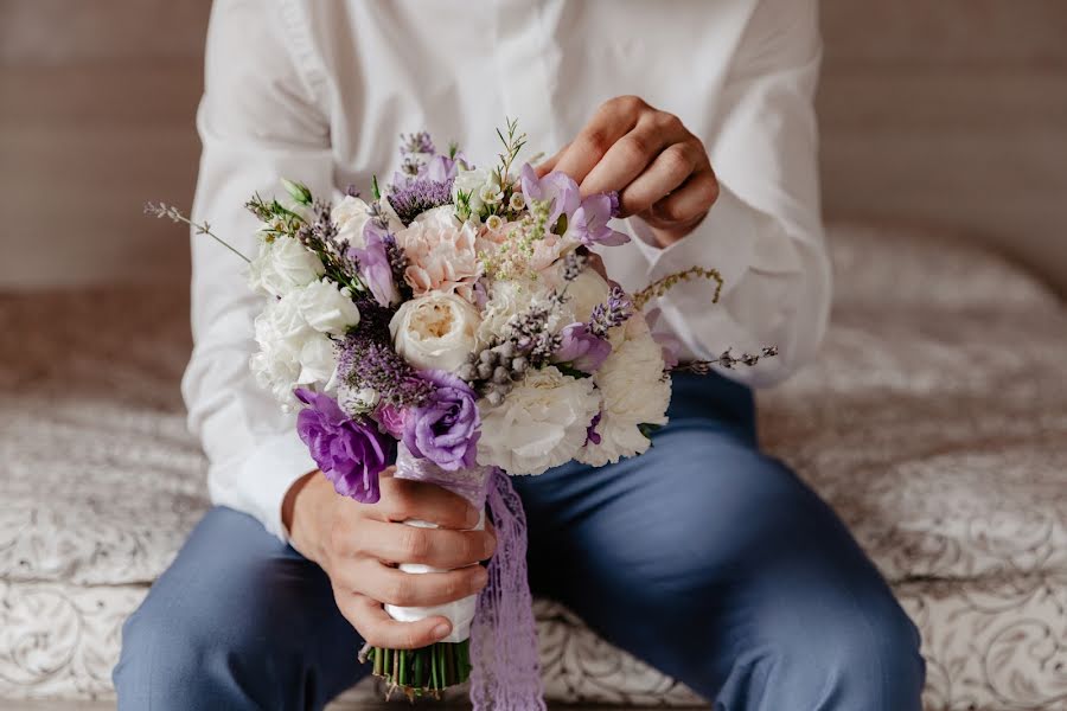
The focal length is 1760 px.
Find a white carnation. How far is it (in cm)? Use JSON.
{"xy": [630, 396], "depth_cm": 94.9}
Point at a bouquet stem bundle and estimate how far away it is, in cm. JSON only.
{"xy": [422, 667], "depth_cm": 102.3}
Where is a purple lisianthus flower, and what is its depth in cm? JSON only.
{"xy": [344, 447], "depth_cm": 92.9}
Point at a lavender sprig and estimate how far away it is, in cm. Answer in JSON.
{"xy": [181, 218], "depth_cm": 94.8}
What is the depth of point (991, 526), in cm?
132.7
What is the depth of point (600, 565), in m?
1.17
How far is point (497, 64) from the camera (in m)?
1.28
